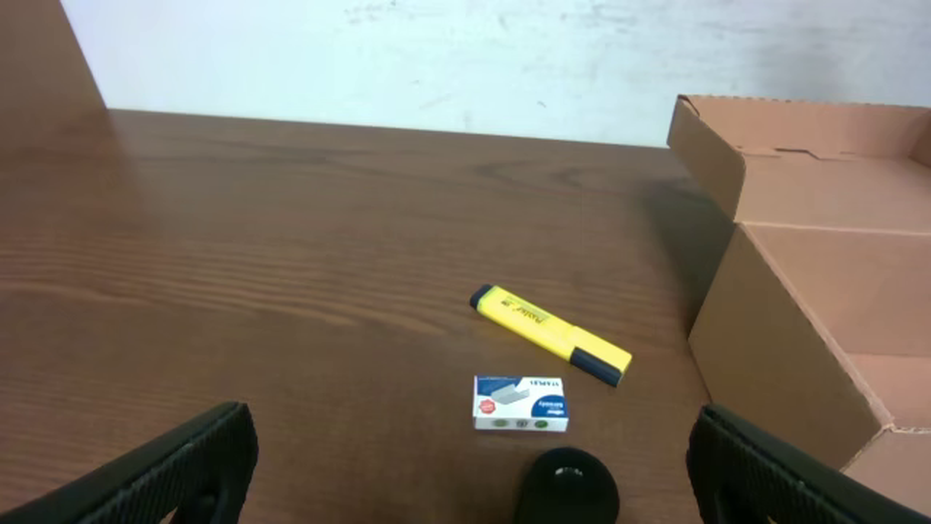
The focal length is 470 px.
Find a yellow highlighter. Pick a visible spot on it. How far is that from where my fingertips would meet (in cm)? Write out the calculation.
Where the fingertips would meet: pixel (464, 430), depth ≈ 9.5 cm
Yellow highlighter: pixel (589, 351), depth ≈ 30.2 cm
Forward = object depth - fingertip depth = 30.2 - 9.5 = 20.7 cm
Right of the fingertips ≈ 7.8 cm
Down from the fingertips ≈ 2.3 cm
Total distance = sqrt(forward^2 + right^2 + down^2) = sqrt(20.7^2 + 7.8^2 + 2.3^2) = 22.2 cm
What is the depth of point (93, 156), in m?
0.526
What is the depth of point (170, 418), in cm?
27.0
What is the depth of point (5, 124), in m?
0.524
